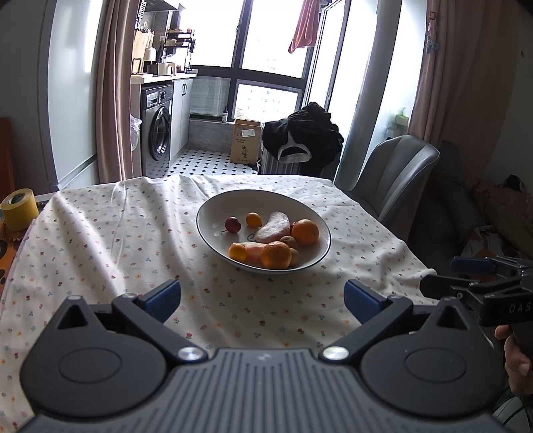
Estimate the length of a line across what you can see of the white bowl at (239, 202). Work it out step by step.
Actual size ≈ 20.4 cm
Opposite edges: (196, 221), (330, 243)
Size in the image = √((330 - 196)² + (243 - 221)²) = 136 px
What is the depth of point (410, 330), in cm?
7.7
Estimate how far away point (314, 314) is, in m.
0.295
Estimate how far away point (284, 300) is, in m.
0.308
